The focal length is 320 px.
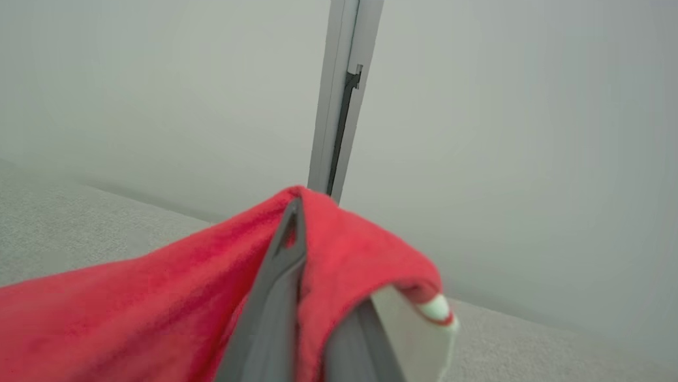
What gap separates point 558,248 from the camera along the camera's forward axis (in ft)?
1.73

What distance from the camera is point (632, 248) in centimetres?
49.8

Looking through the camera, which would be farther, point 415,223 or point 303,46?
point 415,223

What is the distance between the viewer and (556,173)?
0.47 meters

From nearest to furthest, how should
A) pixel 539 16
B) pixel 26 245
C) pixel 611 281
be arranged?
pixel 26 245 < pixel 539 16 < pixel 611 281

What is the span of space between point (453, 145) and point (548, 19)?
0.18 m

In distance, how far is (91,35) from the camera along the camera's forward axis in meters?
0.51

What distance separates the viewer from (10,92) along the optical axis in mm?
613

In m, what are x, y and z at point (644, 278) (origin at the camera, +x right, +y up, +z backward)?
(0.480, -0.138, -0.517)

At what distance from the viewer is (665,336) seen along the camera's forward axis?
1.824 ft

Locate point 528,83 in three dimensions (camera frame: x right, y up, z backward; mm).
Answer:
(242, 137, -423)

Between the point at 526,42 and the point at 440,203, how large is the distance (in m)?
0.25

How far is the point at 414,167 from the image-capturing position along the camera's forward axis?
0.51 meters

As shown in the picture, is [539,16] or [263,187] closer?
[539,16]

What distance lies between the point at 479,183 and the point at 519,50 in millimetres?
189

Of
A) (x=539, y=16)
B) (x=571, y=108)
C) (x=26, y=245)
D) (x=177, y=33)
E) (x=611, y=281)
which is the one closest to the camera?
(x=26, y=245)

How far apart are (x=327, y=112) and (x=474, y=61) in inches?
8.30

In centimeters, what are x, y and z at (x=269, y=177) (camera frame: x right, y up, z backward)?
(-12.6, 2.5, -57.5)

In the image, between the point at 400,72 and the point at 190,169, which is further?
the point at 190,169

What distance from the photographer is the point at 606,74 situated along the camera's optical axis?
40.0cm

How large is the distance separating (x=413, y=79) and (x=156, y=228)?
37.8cm

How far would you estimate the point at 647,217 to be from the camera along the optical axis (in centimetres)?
47.1

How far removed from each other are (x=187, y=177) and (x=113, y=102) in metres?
0.20
